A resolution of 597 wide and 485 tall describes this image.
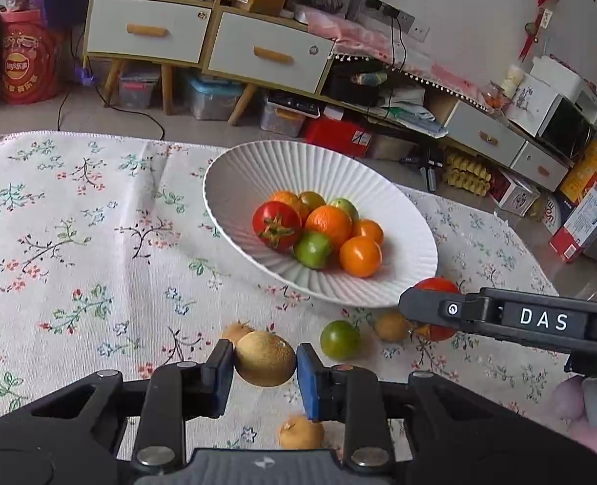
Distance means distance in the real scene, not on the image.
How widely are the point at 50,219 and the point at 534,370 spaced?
47.9cm

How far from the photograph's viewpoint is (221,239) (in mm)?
292

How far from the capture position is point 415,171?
1425 mm

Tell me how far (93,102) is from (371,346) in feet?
3.87

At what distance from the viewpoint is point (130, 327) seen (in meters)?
0.20

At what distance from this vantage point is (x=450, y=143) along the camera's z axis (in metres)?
1.34

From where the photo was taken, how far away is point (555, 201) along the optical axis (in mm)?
1692

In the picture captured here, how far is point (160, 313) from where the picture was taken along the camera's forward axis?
22.1 centimetres

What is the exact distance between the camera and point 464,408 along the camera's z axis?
3.07 inches

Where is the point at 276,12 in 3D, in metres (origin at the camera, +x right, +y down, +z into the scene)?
(-0.052, -0.716, 0.966)

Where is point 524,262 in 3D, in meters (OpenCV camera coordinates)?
(0.349, 0.025, 0.481)

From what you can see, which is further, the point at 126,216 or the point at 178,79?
the point at 178,79

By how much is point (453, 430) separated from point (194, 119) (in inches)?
47.95

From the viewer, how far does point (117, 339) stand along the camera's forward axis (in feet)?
0.64

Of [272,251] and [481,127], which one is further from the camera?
[481,127]

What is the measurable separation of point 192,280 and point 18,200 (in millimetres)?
175

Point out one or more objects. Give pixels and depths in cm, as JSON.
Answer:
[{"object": "firm brown kiwi", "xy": [265, 358], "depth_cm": 13.4}]

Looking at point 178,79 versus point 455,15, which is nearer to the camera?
point 178,79
